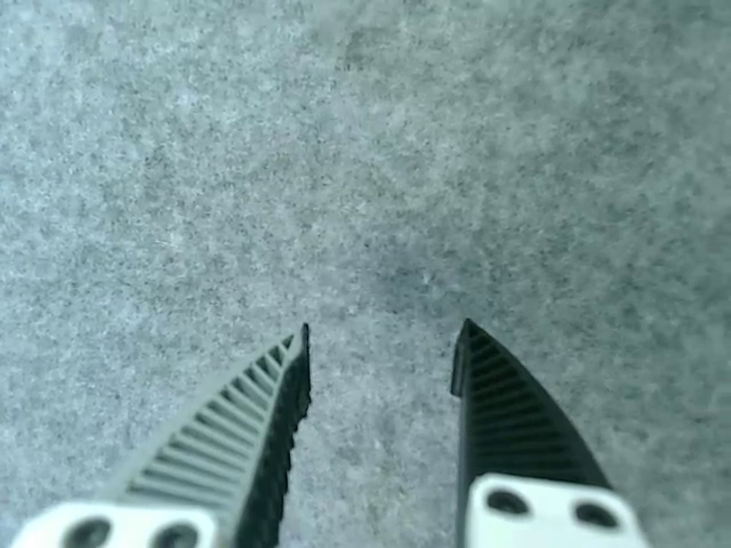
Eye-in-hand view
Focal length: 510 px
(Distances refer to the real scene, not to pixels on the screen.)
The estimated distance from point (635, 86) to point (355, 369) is 4.6 inches.
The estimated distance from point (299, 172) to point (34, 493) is 5.9 inches.
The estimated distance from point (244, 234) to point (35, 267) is 3.0 inches.
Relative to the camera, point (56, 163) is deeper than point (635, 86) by 0.9 inches.
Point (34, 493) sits 7.3 inches from the camera.
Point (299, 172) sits 6.3 inches from the camera.
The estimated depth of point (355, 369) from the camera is 6.5 inches.
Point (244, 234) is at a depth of 6.5 inches.
